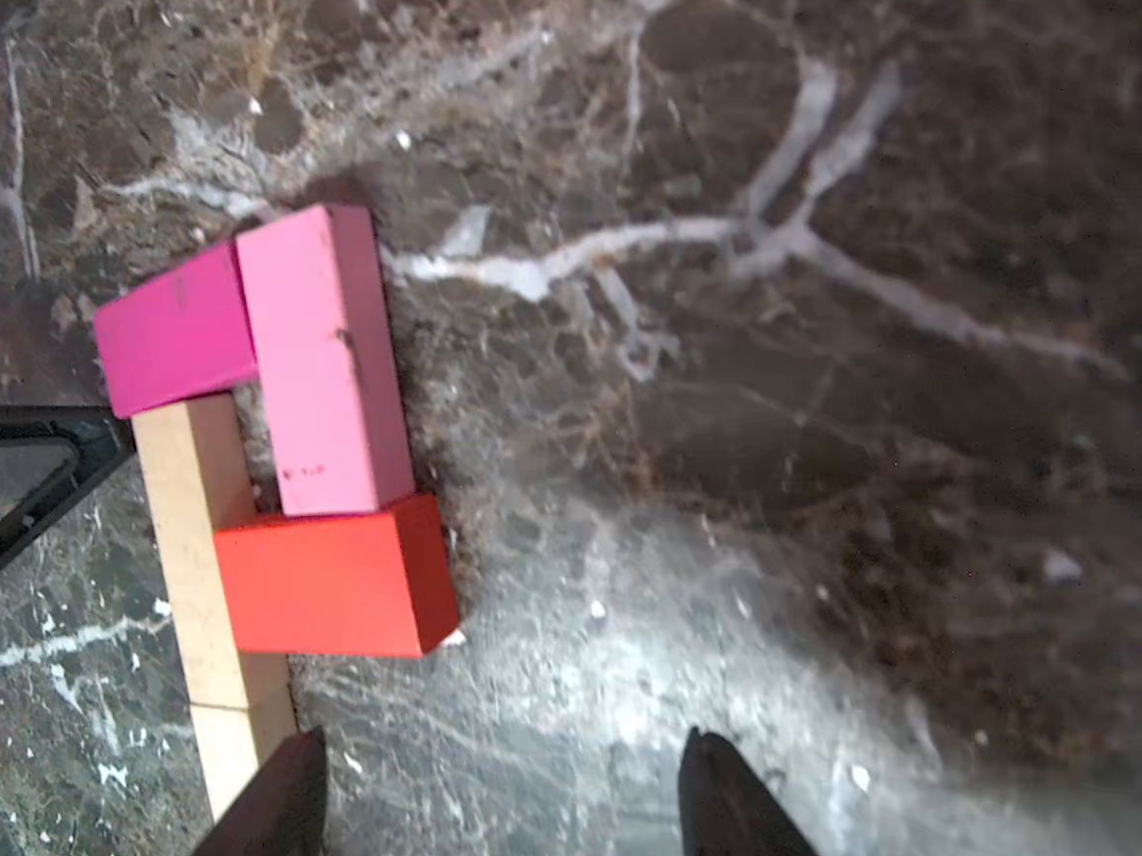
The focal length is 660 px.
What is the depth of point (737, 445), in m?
0.114
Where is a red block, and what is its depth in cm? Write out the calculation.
Position in the image: (338, 582)
Edge pixels: (327, 517), (348, 654)
Size in the image = √((348 − 327)² + (654 − 517)²) = 139 px
Real size ≈ 2.9 cm
Distance = focal length × real size ÷ size in the image = 660 × 2.9 ÷ 139 = 13.8 cm
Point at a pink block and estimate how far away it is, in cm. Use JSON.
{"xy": [311, 263], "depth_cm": 13.8}
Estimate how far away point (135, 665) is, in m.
0.219
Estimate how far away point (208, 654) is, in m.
0.173
